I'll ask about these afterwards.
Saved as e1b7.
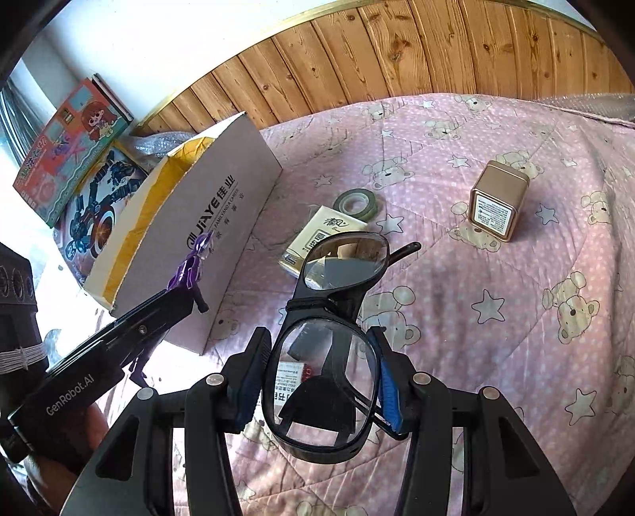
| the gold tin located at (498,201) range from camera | 15.1 centimeters |
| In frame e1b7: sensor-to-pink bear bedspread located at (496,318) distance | 14.8 centimeters |
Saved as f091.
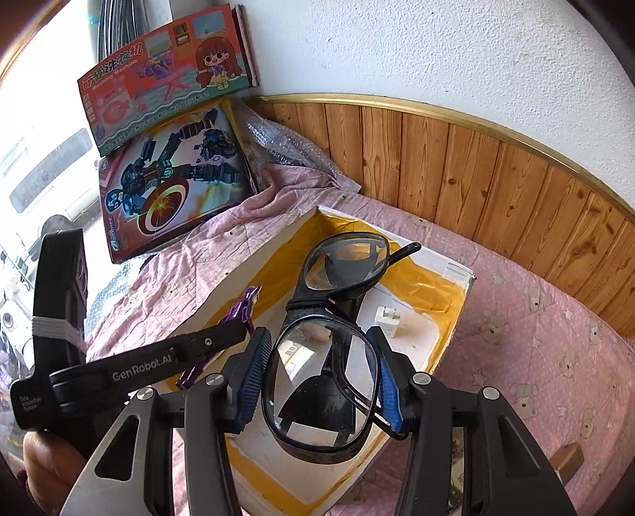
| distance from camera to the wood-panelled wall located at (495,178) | 31.0 centimeters |
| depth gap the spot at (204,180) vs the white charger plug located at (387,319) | 21.6 centimeters |
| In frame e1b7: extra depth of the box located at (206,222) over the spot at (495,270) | 7.1 centimeters |
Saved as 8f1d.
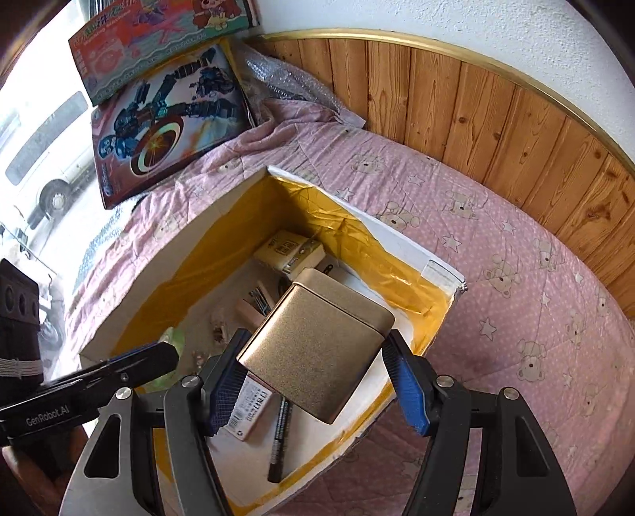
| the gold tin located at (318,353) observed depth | 8.7 centimeters |
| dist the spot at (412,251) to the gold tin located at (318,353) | 12.4 centimeters |
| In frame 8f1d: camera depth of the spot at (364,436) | 11.1 centimeters |
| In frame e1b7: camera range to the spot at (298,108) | 46.8 centimeters |
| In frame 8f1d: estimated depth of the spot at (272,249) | 29.0 centimeters |
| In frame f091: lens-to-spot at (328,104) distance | 43.8 centimeters |
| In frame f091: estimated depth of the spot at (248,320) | 18.5 centimeters |
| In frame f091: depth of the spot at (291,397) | 9.4 centimeters |
